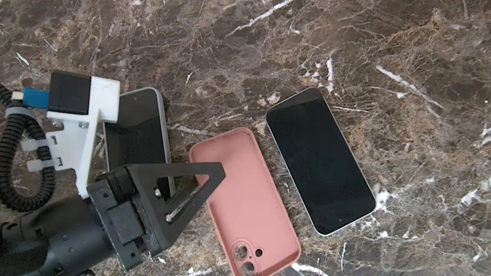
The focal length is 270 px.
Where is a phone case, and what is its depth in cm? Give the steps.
Position in the image: (258, 238)
Opposite edges: (217, 136), (272, 274)
Apparent size = sqrt((272 - 217)^2 + (274 - 136)^2) = 149 px
True size: about 15.8 cm
Depth = focal length * true size / apparent size = 270 * 15.8 / 149 = 28.6 cm
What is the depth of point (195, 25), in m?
0.350
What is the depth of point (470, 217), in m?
0.284
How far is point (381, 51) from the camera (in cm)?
32.0
